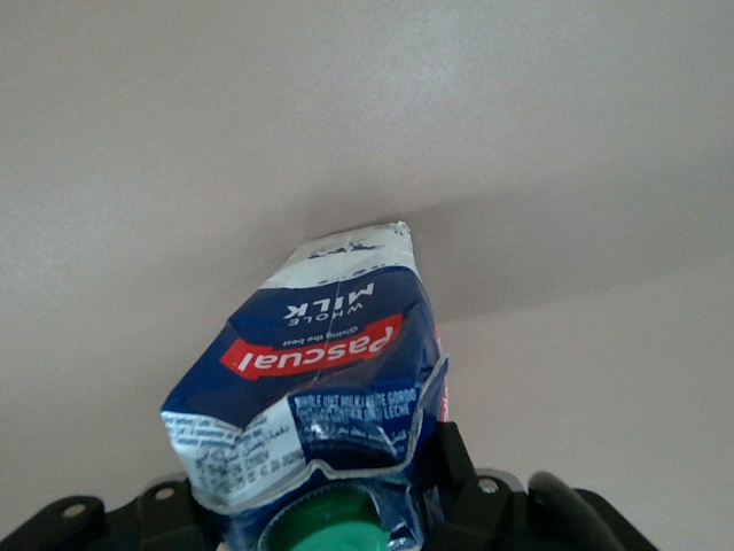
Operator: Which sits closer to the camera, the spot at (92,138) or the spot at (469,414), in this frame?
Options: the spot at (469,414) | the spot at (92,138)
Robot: the spot at (92,138)
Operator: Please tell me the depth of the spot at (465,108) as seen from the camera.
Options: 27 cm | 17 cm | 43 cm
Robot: 27 cm
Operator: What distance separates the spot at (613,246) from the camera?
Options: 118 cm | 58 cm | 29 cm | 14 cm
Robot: 29 cm
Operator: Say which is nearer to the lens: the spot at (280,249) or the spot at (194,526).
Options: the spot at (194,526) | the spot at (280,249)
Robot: the spot at (194,526)
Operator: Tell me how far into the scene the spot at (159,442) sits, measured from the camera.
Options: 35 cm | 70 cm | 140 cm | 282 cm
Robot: 35 cm
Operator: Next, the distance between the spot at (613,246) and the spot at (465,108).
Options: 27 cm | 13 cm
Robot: 13 cm
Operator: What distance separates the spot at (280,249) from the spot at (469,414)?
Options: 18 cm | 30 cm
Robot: 18 cm
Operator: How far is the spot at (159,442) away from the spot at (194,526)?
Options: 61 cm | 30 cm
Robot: 30 cm
